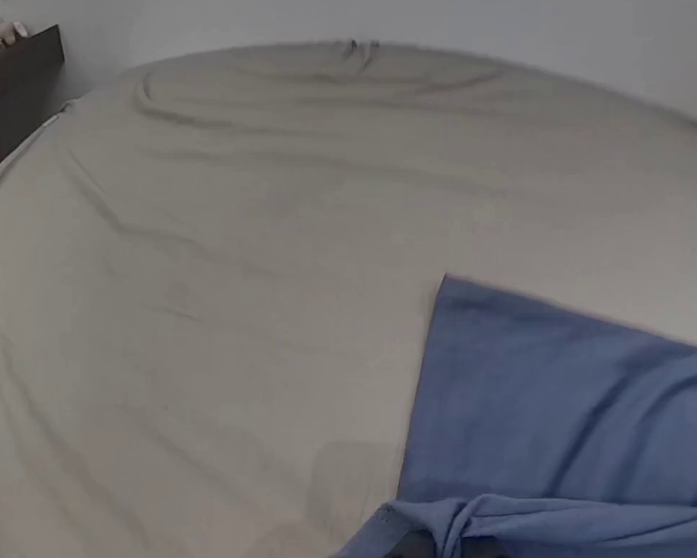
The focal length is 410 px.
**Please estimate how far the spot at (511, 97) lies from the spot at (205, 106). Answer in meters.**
About 0.534 meters

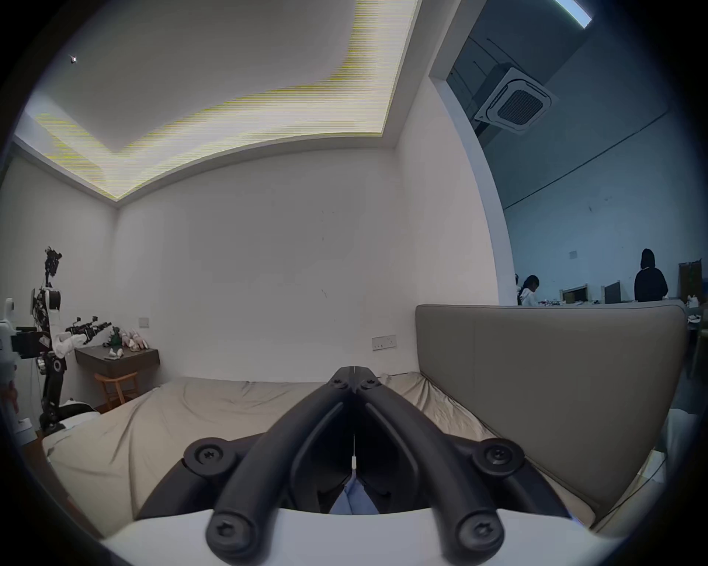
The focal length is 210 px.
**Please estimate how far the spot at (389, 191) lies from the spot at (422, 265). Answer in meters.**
About 0.645 meters

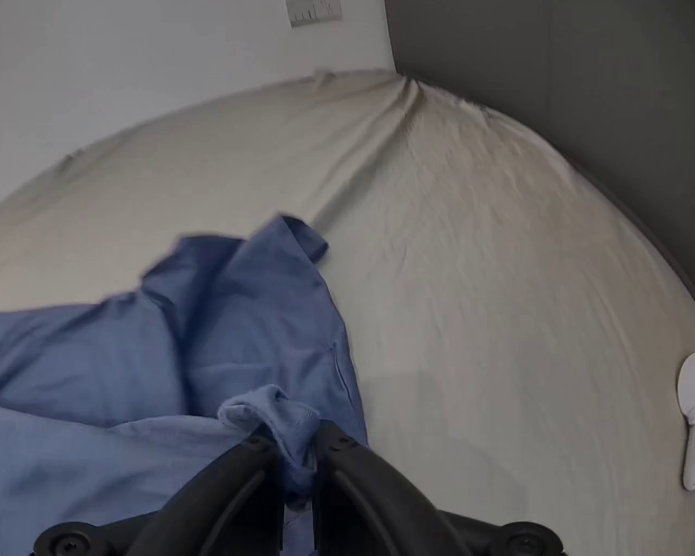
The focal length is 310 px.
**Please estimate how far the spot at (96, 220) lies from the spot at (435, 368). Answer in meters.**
About 0.550 meters

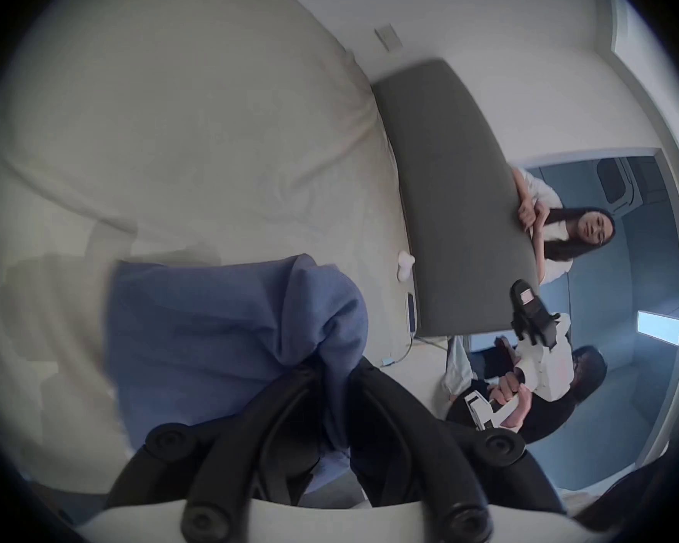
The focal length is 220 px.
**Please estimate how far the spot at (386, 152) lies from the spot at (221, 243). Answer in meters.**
About 0.895 meters

